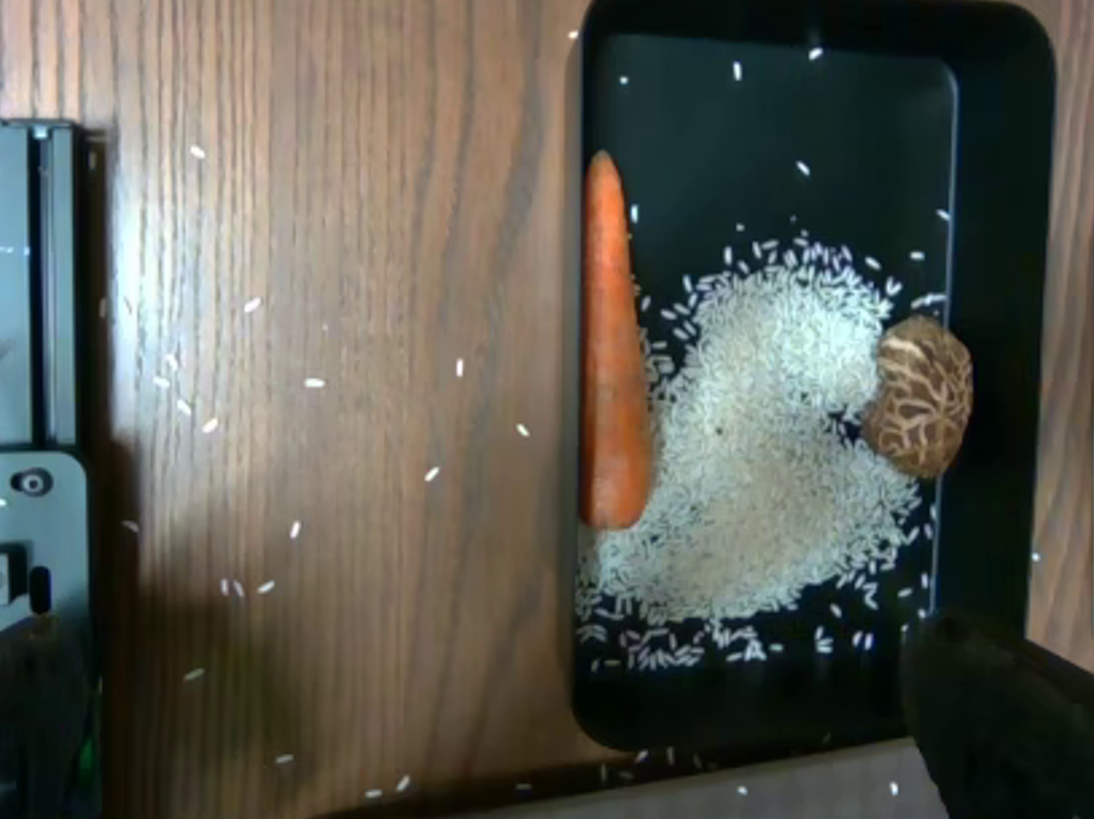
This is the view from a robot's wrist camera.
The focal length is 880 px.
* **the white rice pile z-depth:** 34.9 cm
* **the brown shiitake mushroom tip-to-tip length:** 6.0 cm
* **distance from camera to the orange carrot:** 30.9 cm
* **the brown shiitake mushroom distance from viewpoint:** 33.6 cm
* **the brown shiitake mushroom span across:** 3.4 cm
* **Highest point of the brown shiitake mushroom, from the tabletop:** 2.9 cm
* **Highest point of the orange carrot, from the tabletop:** 2.9 cm
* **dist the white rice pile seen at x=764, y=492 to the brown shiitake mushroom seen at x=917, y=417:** 6.5 cm
